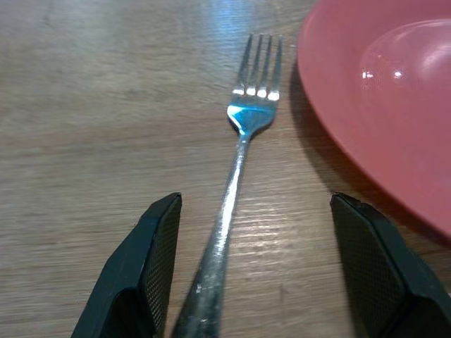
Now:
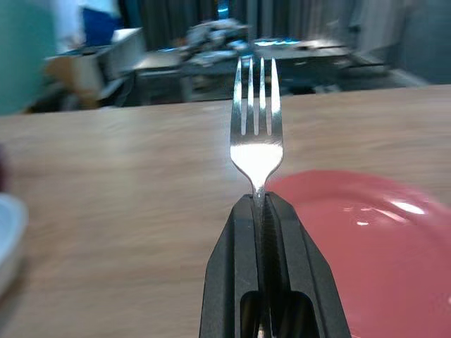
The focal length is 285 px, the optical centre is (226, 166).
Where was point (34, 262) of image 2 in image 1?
out of view
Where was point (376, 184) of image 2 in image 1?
out of view
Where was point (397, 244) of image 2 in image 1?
out of view
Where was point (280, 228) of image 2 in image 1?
on the gripper
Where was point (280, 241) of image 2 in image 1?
on the gripper
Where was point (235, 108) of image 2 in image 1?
moved
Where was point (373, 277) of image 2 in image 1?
out of view
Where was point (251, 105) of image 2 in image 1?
moved
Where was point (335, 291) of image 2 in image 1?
on the gripper
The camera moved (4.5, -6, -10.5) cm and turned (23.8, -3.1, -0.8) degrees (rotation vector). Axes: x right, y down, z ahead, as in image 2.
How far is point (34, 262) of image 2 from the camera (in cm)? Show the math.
Same point in image 1: out of view, so can't triangulate
Depth ≈ 25.0 cm
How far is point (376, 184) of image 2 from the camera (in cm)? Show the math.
Same point in image 1: out of view, so can't triangulate
Depth ≈ 29.7 cm
